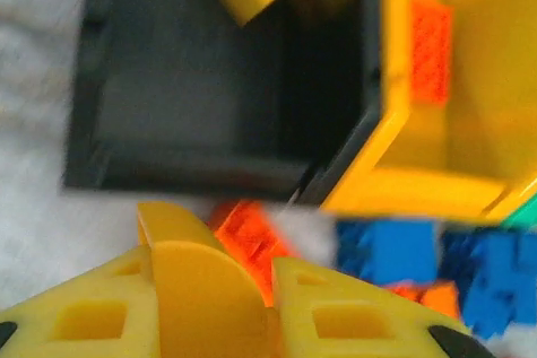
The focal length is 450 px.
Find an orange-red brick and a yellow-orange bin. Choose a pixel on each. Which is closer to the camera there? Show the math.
Orange-red brick: pixel (430, 51), depth ≈ 27.7 cm
Yellow-orange bin: pixel (391, 11), depth ≈ 18.6 cm
Comparison: 18.6 < 27.7
Closer to the camera: yellow-orange bin
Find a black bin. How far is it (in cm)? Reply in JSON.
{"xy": [92, 68], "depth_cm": 14.4}
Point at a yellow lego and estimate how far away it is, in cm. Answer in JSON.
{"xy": [191, 285], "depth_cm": 7.3}
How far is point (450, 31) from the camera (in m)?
0.289
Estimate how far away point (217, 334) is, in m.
0.073
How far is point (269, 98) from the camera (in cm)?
24.7
